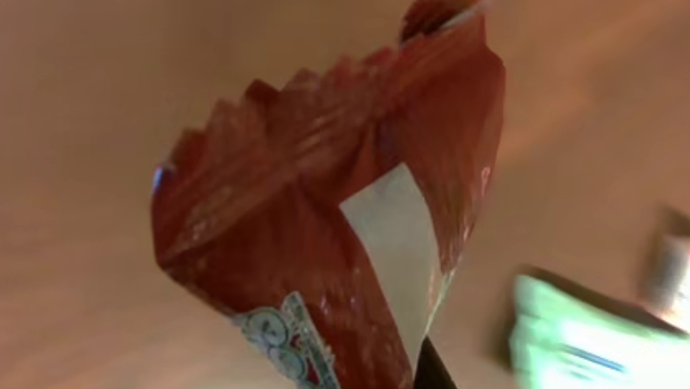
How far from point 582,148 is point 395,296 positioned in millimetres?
319

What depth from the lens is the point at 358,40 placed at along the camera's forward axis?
0.330 metres

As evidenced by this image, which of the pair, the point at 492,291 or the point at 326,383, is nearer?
the point at 326,383

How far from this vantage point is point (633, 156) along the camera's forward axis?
35.1 centimetres

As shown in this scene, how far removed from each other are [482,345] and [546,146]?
0.135m

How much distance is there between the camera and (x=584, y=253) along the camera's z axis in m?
0.346

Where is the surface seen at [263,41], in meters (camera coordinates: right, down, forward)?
(-0.049, -0.093, 0.323)

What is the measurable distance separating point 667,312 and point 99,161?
374 mm

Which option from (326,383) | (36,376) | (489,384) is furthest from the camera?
(489,384)

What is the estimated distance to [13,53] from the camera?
12.04 inches

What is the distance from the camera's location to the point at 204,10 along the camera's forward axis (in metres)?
0.318

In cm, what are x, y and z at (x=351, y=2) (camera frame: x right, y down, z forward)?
(0.4, -12.0, 32.9)

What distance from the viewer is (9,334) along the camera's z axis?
0.307 metres

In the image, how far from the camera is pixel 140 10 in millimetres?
314

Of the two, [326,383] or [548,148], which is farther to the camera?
[548,148]

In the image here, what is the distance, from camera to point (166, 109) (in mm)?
316

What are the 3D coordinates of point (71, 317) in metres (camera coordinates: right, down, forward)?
(-0.155, 0.070, 0.311)

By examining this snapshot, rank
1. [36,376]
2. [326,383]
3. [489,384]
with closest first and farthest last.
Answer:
[326,383] → [36,376] → [489,384]

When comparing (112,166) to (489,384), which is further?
(489,384)

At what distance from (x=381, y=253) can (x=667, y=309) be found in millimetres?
358

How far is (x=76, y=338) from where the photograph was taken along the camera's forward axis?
0.311m

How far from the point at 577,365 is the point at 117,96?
0.327 m

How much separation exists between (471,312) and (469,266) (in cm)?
2.9
